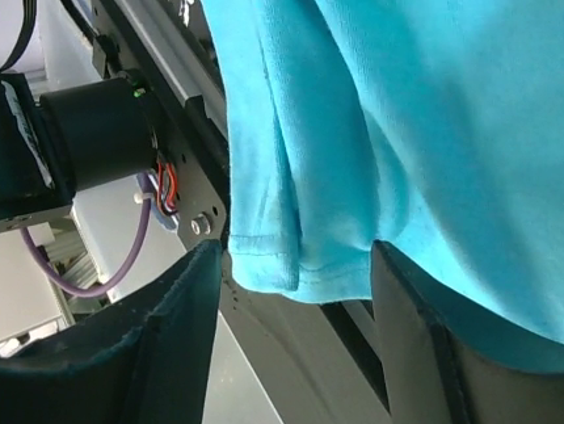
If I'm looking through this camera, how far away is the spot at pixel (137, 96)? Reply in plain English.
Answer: Roughly 31.8cm.
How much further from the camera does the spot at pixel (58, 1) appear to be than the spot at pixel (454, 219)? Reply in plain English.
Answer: The gap is 32.9cm.
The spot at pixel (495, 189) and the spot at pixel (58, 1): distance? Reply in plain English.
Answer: ~47.3cm
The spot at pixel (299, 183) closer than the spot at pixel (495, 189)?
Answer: no
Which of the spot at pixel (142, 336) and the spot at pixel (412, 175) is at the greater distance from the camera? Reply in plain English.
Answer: The spot at pixel (412, 175) is further away.
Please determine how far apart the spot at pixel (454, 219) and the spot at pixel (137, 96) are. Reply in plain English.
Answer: Best guess: 23.2cm.
